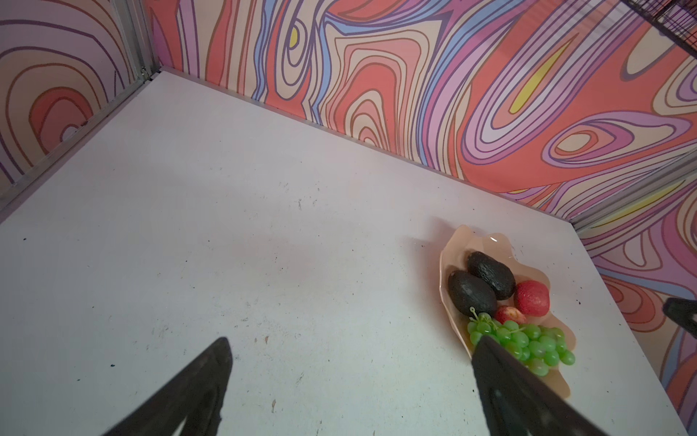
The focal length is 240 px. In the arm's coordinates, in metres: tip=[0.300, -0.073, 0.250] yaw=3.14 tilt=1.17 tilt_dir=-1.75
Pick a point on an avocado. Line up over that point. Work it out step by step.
Avocado: pixel (485, 267)
Where the gripper would land: (267, 398)
Offset right in the picture ≈ 0.321 m
Offset up in the picture ≈ 0.171 m
Picture right, in the arm's axes = (cos(yaw), sin(yaw)) = (cos(3.14), sin(3.14)) = (-1.000, 0.002)
Picture up, in the arm's axes = (-sin(yaw), cos(yaw)) = (-0.002, -1.000)
Move = offset right × picture right + offset up × picture up = 0.321 × (-1.000, 0.002) + 0.171 × (-0.002, -1.000) = (-0.321, -0.170) m
Goal = tip + move = (0.300, -0.073) + (-0.321, -0.170) = (-0.021, -0.243) m
Distance to move = √((-0.321)² + (-0.170)²) = 0.363 m
Lined up before the move (within 0.02 m)? 0.363 ≥ 0.02, so no
